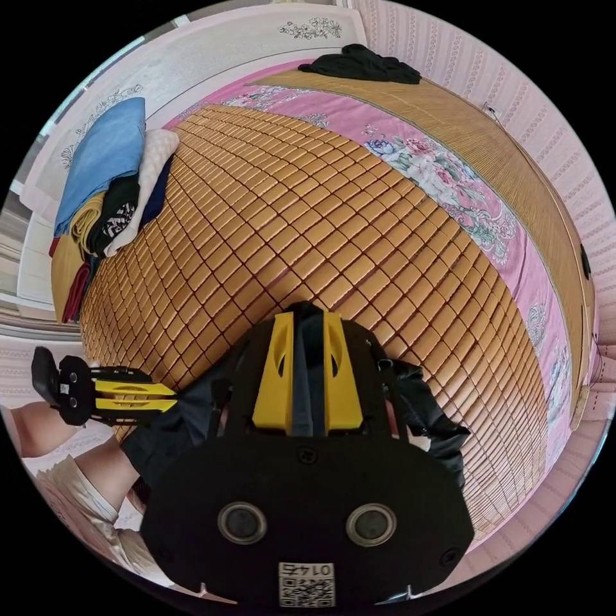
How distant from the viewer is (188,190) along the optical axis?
0.809 feet

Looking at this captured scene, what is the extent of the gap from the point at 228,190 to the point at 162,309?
8.56 inches

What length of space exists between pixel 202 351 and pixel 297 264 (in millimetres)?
170

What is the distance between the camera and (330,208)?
21.8 centimetres

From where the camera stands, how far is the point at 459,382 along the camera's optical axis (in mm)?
179

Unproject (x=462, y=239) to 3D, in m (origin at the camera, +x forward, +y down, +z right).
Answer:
(0.198, -0.114, 0.232)

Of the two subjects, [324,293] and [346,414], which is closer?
[346,414]

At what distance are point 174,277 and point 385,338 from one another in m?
0.308

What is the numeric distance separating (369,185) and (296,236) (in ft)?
0.465

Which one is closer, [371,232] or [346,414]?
[346,414]

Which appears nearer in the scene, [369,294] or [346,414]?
[346,414]

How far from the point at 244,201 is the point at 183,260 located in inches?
5.07

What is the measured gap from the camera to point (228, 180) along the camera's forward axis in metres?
0.239

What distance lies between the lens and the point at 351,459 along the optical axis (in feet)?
0.138

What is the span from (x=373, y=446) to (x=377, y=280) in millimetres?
190

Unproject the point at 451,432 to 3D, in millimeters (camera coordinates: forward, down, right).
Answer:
(161, 156, 188)

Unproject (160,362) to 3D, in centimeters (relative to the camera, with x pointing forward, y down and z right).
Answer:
(21.8, 7.4, -23.1)

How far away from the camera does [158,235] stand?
24.2cm

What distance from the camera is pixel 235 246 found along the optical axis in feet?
0.731

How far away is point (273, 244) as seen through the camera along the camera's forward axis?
21.9 centimetres

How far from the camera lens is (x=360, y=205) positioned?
8.48 inches
